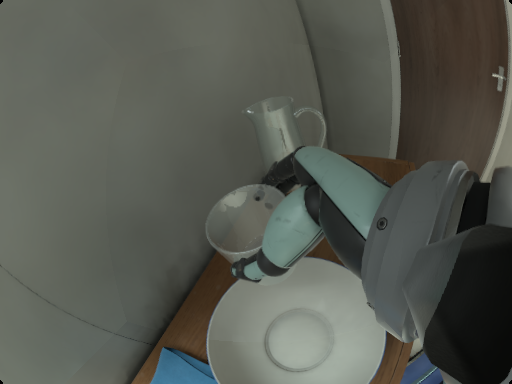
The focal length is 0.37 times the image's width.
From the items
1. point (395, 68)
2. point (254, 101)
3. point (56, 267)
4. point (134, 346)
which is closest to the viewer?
point (56, 267)

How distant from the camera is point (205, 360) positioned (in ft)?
0.76

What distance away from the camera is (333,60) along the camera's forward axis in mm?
836

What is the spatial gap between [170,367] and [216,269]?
0.747ft

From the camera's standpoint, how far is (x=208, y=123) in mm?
359

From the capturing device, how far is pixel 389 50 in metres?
0.63

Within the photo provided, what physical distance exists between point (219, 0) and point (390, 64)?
92.1cm

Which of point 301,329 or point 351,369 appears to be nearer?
point 351,369

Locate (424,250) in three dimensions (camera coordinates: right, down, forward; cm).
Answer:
(3.0, 1.1, 2.4)

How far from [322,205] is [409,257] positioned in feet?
0.16

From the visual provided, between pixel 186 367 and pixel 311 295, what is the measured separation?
0.25 m

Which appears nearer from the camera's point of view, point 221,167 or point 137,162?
point 137,162

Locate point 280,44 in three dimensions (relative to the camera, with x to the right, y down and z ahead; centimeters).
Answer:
(9.1, -55.0, 56.1)

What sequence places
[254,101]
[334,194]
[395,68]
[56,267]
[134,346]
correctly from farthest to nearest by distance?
1. [395,68]
2. [254,101]
3. [134,346]
4. [56,267]
5. [334,194]

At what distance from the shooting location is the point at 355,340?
17.5 cm

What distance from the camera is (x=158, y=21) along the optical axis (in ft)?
0.67

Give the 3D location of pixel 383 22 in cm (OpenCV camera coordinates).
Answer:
(64.1, -85.2, 52.9)

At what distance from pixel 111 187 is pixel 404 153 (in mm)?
1465

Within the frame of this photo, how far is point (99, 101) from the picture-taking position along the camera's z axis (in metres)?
0.18

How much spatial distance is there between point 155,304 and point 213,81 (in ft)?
1.51

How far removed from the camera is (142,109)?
0.24 m

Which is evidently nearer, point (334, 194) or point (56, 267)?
point (334, 194)

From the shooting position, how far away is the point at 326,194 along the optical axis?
7.8 centimetres
